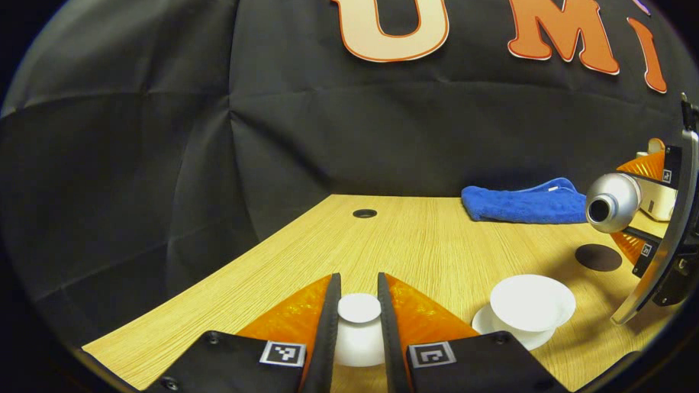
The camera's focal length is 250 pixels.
Q1. Distance from camera: which is greater, the spot at column 513, row 102 or the spot at column 369, row 331? Answer in a sentence.
A1. The spot at column 513, row 102 sits farther back.

Q2. Which is the closer of the two, the spot at column 450, row 105 or the spot at column 466, row 288? Answer in a sentence.
A2. The spot at column 466, row 288 sits closer.

Q3. The spot at column 227, row 84 is less than 30 centimeters from camera, true?
A3. No

Q4. The spot at column 194, row 301 is less than 10 centimeters from camera, true?
A4. No

Q5. I need to know: is the spot at column 326, row 114 over 90 centimeters from the camera?
A5. No

Q6. how far is the spot at column 450, row 105 from the spot at column 227, row 84 in real life
A rough figure will do. Tell me briefly.
A6. Around 61 centimeters.

